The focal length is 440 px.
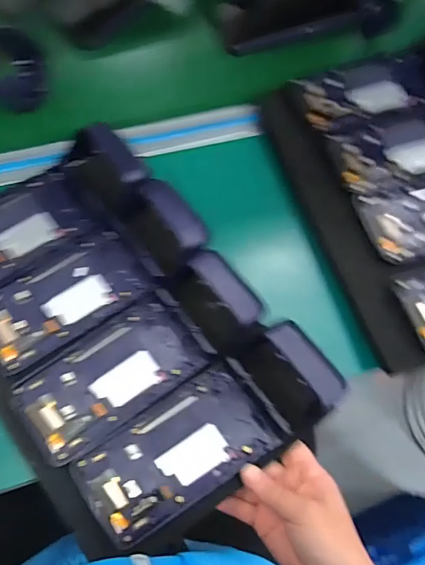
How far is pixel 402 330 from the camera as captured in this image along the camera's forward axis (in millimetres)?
454

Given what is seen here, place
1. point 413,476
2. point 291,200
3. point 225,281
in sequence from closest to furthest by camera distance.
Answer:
1. point 225,281
2. point 291,200
3. point 413,476

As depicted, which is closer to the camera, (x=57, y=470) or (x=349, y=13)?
(x=57, y=470)

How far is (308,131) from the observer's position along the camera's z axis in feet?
1.770

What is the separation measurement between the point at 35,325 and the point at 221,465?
0.200 m

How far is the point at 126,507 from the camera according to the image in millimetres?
315

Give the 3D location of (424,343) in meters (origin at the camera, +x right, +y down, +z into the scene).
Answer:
(0.186, 0.063, 0.450)

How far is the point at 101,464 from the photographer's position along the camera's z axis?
32.7 centimetres

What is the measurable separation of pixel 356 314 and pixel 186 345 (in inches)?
6.93

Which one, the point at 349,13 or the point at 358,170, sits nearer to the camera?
the point at 358,170

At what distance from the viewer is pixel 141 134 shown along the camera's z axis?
1.752 ft

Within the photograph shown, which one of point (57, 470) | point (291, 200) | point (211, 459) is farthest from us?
point (291, 200)

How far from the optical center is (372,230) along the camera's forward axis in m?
0.491

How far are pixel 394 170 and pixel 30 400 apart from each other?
443 mm

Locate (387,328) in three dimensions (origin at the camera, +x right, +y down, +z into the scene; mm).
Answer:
(155, 50, 454)

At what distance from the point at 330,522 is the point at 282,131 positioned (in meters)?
0.405

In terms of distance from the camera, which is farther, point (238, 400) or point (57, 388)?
point (238, 400)

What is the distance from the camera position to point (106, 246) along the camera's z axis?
413 mm

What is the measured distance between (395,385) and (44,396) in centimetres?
120.4

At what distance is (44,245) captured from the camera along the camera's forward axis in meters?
0.399

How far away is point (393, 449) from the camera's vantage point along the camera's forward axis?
138.0cm

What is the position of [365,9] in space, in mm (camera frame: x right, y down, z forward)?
(162, -308, 612)

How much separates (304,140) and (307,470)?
348 mm
